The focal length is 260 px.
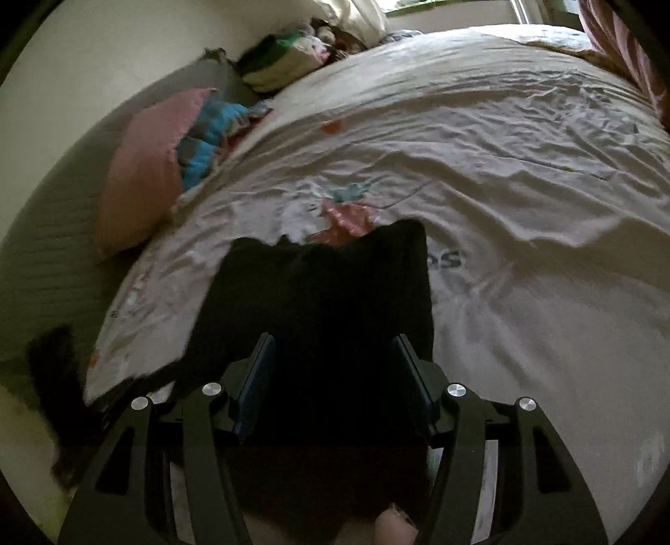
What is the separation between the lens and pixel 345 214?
0.916 ft

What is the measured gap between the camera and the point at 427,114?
30.7 cm

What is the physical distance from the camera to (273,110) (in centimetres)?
91.6

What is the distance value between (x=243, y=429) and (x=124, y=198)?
0.85 meters

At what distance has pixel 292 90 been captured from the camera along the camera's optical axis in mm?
1055

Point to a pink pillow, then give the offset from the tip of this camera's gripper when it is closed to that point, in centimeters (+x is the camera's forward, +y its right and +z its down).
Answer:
[143,176], offset (42.4, -55.1, -32.2)

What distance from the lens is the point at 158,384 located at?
0.632 feet

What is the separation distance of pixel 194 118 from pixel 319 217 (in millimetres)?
741

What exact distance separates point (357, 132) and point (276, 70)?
1.42m

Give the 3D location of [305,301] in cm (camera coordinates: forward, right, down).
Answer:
(17.9, -1.9, 1.8)

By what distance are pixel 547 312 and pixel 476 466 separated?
0.13 metres

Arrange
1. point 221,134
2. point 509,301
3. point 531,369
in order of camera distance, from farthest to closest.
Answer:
point 221,134, point 509,301, point 531,369

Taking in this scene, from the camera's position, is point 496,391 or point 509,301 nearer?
point 496,391

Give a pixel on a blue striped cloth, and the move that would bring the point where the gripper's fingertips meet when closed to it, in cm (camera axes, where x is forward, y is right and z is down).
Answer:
[210,138], offset (53.8, -39.2, -47.0)

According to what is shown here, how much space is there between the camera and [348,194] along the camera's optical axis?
29.6 cm

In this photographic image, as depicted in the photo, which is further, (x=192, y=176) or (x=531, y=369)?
(x=192, y=176)

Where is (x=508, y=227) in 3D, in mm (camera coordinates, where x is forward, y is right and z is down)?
(165, 137, -37)

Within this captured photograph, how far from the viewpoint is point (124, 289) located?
573 millimetres

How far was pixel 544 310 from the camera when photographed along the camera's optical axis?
12.5 centimetres
